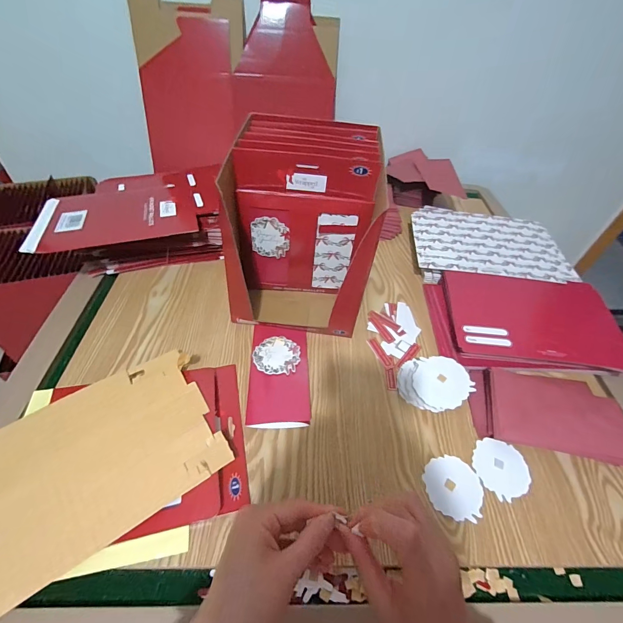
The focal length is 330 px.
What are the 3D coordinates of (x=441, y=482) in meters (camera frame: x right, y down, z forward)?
(0.155, 0.203, 0.391)

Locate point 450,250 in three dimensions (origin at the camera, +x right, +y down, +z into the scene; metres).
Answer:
(0.260, -0.114, 0.611)

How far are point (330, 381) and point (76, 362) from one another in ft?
1.186

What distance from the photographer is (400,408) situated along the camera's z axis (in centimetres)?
45.4

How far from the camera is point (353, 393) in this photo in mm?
464

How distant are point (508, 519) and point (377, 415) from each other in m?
0.178

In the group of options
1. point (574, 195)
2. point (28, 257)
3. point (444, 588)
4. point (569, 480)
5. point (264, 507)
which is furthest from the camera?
point (574, 195)

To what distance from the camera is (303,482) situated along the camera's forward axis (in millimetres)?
384

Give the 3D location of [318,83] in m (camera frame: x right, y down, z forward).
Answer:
(0.014, -0.463, 0.666)

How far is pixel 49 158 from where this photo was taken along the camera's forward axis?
0.789 meters

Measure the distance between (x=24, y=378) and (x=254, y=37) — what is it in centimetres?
70.2

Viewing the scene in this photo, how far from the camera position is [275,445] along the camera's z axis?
41.0 cm

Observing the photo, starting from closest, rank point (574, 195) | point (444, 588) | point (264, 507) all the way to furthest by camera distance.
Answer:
point (444, 588), point (264, 507), point (574, 195)

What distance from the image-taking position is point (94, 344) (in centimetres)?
48.5

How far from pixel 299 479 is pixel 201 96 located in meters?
0.734

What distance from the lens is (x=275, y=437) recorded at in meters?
0.416

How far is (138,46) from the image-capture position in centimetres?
62.0

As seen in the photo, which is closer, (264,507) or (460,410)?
(264,507)

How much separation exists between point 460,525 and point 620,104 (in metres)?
1.046

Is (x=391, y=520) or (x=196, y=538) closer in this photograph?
(x=391, y=520)

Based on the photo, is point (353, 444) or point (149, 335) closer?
point (353, 444)

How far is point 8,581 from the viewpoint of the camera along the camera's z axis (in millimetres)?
296
